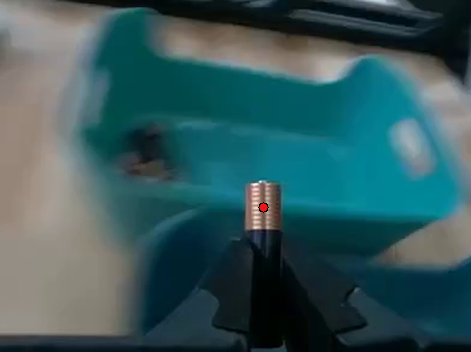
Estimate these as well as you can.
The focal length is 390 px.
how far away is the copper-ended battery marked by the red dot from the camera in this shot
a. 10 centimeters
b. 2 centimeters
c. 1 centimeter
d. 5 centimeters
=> a
